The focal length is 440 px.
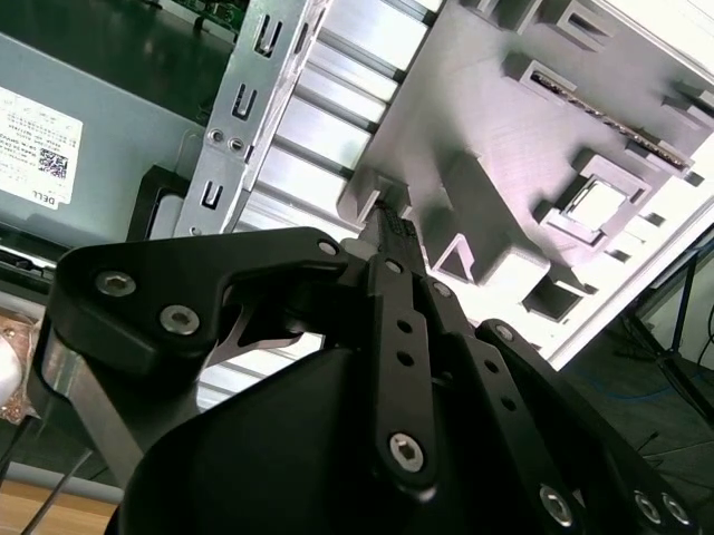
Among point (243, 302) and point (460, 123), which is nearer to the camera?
point (243, 302)

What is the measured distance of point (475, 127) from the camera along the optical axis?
31.6 cm

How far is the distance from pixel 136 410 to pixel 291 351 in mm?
380

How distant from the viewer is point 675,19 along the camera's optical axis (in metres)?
0.28

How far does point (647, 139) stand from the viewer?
11.72 inches

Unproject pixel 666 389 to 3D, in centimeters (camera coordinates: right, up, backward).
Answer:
(123.0, -49.4, -172.9)

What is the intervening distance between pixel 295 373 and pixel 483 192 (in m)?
0.22

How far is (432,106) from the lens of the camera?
0.31 metres

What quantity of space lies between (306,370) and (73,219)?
6.10 inches

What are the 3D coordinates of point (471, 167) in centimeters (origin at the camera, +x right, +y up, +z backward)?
(8.1, 6.8, -30.9)

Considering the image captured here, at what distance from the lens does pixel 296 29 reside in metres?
0.13

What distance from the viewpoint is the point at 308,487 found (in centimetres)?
6.1

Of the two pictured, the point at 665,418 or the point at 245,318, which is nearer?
the point at 245,318

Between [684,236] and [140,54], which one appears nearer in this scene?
[140,54]

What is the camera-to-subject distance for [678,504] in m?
0.08

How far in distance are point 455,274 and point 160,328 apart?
29.5 centimetres

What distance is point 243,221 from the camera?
0.36m
